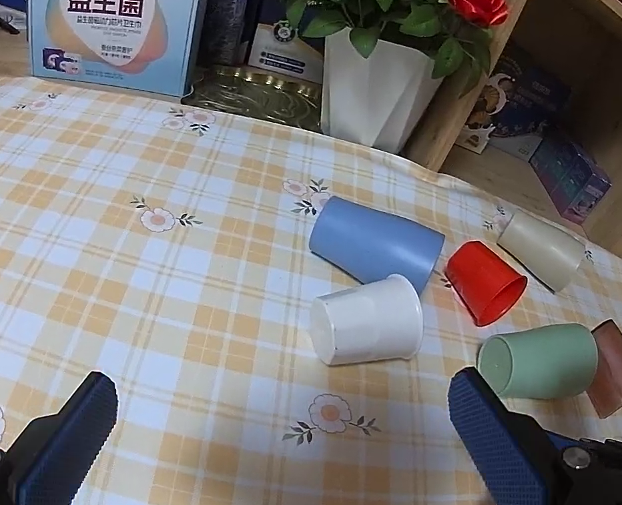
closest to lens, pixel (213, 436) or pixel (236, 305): pixel (213, 436)
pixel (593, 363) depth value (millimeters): 295
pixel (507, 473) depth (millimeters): 75
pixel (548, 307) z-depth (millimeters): 433
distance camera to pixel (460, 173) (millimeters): 640
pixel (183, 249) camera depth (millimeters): 327
